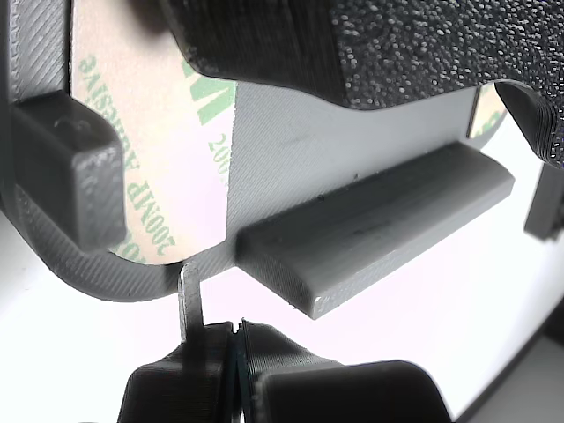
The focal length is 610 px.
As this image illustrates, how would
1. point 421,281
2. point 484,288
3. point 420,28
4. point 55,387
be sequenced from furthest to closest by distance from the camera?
point 484,288, point 421,281, point 55,387, point 420,28

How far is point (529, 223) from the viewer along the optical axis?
481 mm

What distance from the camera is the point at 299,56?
0.215 ft

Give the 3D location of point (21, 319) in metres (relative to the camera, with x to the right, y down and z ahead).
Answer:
(-0.074, 0.026, 0.149)

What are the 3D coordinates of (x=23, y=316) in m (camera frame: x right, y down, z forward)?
(-0.073, 0.025, 0.149)

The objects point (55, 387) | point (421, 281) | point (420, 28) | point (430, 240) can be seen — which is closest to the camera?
point (420, 28)

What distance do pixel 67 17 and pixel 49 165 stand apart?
0.022 meters

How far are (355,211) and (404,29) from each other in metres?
0.071

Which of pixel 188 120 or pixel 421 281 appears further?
pixel 421 281

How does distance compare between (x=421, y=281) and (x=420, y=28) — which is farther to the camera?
(x=421, y=281)

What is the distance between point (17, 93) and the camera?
0.069m

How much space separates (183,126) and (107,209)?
0.107 ft

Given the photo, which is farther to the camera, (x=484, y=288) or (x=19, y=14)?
(x=484, y=288)

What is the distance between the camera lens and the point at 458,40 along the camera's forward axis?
64mm

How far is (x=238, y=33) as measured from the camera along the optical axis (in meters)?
0.066

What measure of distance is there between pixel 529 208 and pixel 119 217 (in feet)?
1.527

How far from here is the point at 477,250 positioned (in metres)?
0.409

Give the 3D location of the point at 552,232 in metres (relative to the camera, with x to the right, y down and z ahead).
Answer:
(0.222, 0.006, 0.473)

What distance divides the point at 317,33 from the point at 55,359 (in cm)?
14.0

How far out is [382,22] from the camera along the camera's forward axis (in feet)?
0.197

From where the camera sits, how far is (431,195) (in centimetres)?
14.2

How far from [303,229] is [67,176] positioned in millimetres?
66

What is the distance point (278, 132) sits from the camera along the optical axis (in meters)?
0.112
